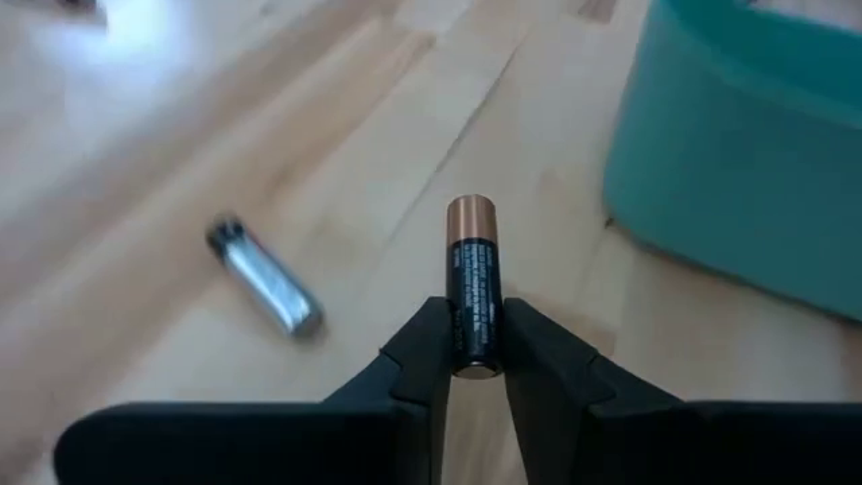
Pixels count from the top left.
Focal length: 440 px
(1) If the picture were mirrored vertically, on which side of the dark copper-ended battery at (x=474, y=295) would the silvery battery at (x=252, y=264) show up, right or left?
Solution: Left.
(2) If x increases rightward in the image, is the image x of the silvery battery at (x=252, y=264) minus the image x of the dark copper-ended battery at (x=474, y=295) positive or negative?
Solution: Negative.
